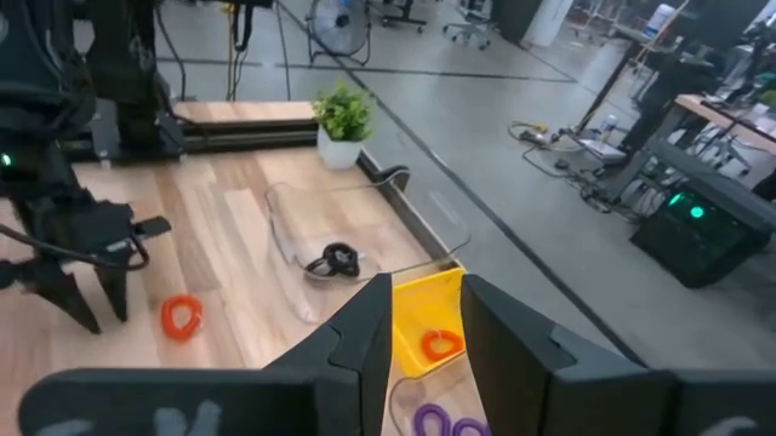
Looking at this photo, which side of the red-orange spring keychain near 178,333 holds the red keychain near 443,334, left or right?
Right
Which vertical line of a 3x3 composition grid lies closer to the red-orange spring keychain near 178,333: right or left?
Left
